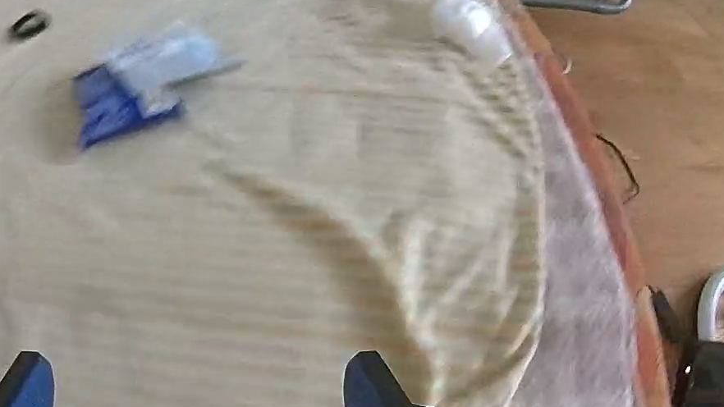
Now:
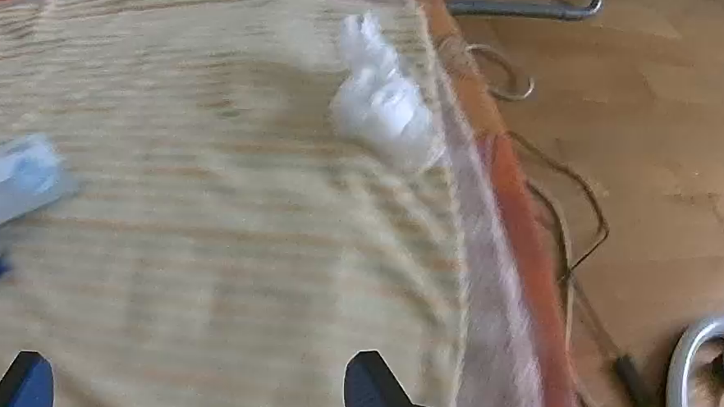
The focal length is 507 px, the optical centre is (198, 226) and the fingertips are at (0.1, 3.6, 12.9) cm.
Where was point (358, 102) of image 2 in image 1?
[449, 12]
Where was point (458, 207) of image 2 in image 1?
[525, 88]
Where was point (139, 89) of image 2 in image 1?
[273, 6]
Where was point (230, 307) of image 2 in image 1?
[371, 139]
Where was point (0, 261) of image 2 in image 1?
[177, 107]
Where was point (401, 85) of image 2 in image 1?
[478, 6]
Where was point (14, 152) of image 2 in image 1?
[178, 37]
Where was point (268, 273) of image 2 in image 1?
[397, 119]
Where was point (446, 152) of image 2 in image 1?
[511, 56]
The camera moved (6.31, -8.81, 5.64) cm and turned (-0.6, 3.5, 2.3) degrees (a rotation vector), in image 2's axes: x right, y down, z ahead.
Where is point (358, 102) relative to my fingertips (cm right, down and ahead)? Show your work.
In image 1: (449, 12)
Lens distortion: too large to triangulate
Depth: about 23.7 cm
Right of the camera: about 7.9 cm
Down from the camera: about -6.1 cm
From the fingertips = (right, down, depth) - fingertips = (7.9, -6.1, 23.7) - (0.1, 3.6, 12.9) = (7.8, -9.7, 10.8) cm
Would closing now pinch that exact spot? no
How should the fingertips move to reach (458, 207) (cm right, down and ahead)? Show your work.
In image 1: (525, 88)
Lens distortion: too large to triangulate
Depth: about 21.8 cm
Right of the camera: about 12.3 cm
Down from the camera: about -0.9 cm
From the fingertips = (right, down, depth) - fingertips = (12.3, -0.9, 21.8) - (0.1, 3.6, 12.9) = (12.2, -4.5, 8.9) cm
Would closing now pinch that exact spot? no
